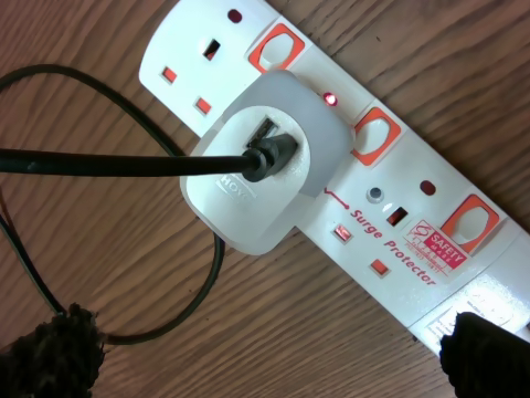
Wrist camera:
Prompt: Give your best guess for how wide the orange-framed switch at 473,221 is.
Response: 20 millimeters

